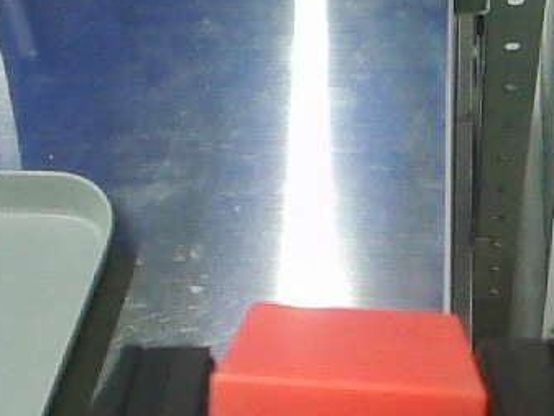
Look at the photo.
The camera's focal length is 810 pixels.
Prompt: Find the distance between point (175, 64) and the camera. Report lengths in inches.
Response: 16.2

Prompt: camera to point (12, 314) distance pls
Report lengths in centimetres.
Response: 32.2

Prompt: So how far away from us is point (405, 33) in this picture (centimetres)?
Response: 40.1

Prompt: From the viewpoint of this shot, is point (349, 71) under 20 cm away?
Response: nope

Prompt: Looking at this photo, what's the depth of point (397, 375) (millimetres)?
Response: 101

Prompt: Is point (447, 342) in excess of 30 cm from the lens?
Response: nope

